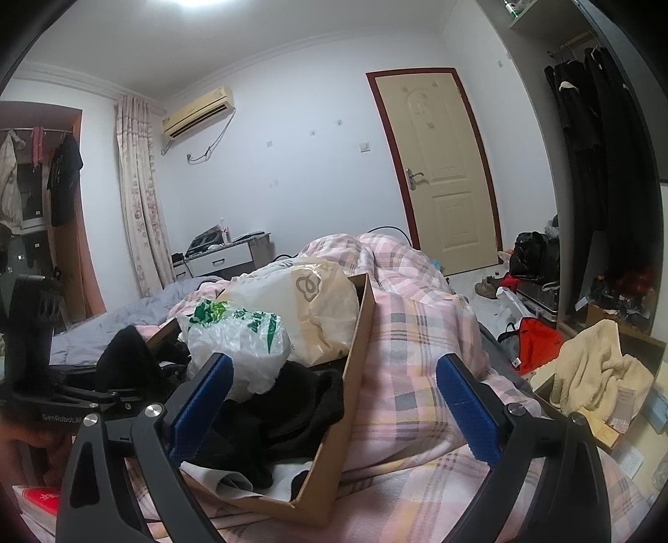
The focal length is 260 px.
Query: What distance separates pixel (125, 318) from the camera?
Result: approximately 36.0 inches
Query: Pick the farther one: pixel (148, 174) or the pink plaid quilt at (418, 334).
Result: pixel (148, 174)
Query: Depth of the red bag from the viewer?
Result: approximately 27.6 inches
